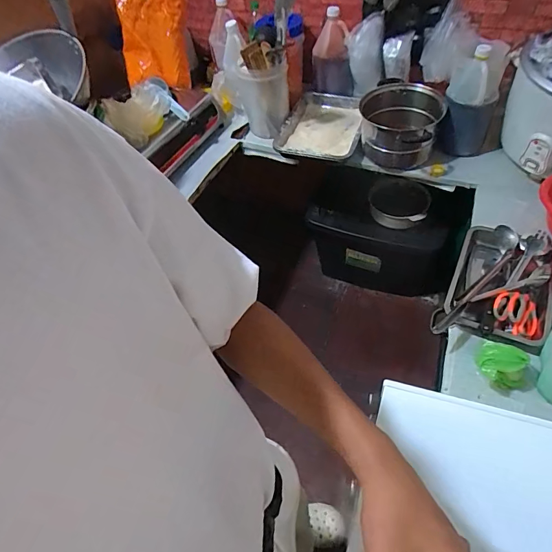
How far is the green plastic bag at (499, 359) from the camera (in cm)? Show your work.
Opposite edges: (474, 359), (530, 359)
Actual size ≈ 10.7 cm
Size in pixels = 530 − 474 = 56 px
Focal length ≈ 390 px
Depth = focal length × actual size / size in pixels = 390 × 10.7 / 56 = 74.5 cm
